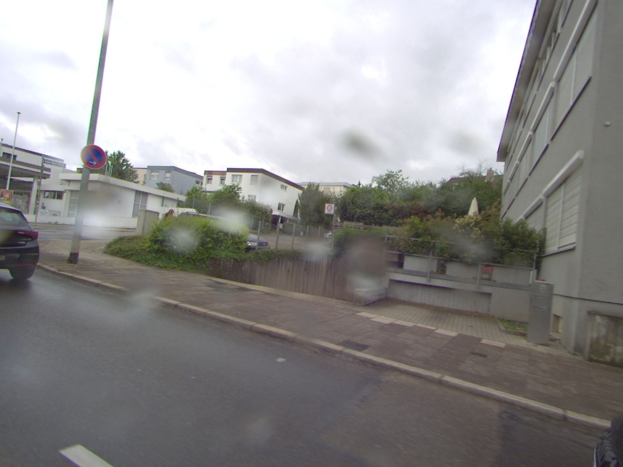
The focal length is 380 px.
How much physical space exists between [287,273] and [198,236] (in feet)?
15.0

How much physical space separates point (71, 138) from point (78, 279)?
3555 mm

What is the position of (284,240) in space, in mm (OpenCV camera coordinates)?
(-1112, 273, 15905)

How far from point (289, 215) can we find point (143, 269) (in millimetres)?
40700

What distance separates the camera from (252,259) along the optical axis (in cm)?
1382

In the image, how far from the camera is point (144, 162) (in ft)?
34.8

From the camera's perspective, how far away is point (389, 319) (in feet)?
25.6

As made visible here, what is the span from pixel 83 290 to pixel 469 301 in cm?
969

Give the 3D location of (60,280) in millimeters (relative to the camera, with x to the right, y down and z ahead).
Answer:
(-4820, 883, 7646)

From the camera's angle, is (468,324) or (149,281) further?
(149,281)

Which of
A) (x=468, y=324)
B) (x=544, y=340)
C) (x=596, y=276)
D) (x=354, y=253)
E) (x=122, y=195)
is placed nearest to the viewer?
(x=596, y=276)

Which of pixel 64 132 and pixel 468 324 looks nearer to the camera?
pixel 468 324

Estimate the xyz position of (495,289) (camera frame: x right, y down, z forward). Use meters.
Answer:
(5.22, 1.53, 10.56)

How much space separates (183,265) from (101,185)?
23817 millimetres

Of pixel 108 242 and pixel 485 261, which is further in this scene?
pixel 108 242

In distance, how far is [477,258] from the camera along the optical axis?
10.4m

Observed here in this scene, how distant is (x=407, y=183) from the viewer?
223 ft

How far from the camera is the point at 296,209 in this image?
56771 millimetres

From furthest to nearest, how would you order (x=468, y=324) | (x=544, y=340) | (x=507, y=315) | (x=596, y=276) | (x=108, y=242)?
(x=108, y=242) → (x=507, y=315) → (x=468, y=324) → (x=544, y=340) → (x=596, y=276)

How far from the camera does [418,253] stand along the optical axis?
37.4 feet

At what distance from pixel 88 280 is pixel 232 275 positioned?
5472mm

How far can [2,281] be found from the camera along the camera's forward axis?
6.75 meters

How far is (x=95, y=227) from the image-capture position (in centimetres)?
2541
